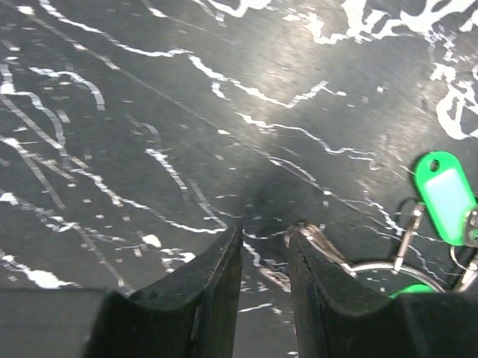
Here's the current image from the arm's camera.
### Gripper needs to go left or right to reach the green tag seen at (443, 186)?
right

### How much more must the gripper move forward for its fingers to be level with the green tag seen at (443, 186) in centimeters?
2.2 cm

